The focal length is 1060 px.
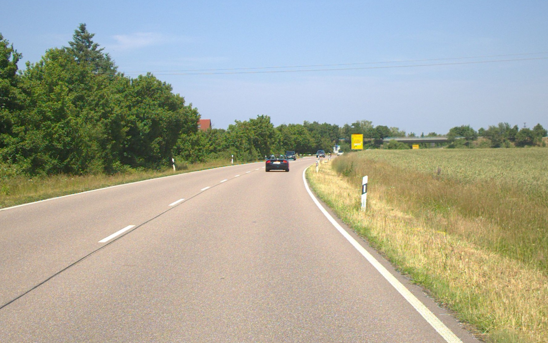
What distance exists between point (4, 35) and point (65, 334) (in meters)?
41.6

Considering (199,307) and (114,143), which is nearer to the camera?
(199,307)

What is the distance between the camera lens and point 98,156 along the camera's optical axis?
6014 cm

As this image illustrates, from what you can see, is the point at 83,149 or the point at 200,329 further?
the point at 83,149

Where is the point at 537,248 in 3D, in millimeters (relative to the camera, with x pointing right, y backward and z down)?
(3981, -16110, 1150)

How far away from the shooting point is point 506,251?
56.4ft

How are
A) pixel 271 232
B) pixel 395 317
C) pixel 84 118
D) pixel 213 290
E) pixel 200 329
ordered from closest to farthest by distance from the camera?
pixel 200 329, pixel 395 317, pixel 213 290, pixel 271 232, pixel 84 118

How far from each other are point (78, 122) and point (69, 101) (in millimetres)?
1225

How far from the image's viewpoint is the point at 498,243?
18067 millimetres

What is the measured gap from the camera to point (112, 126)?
198 ft

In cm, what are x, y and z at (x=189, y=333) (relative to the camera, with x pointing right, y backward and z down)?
(-71, -888, 134)

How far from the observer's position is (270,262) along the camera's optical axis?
1448cm

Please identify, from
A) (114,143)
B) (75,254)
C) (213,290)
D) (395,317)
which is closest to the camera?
(395,317)

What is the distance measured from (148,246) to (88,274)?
3726 mm

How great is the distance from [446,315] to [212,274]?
3.90 m

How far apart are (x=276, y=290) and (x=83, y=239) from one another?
23.2ft

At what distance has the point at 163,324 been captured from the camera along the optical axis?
30.5 ft

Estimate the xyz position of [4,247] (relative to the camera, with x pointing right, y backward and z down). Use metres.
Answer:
(-4.19, -16.52, 1.17)

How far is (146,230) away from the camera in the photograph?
64.3 ft

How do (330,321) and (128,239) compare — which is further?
(128,239)

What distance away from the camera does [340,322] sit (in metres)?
9.49

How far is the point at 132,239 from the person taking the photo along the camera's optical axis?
17.9m

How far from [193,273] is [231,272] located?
0.48 metres
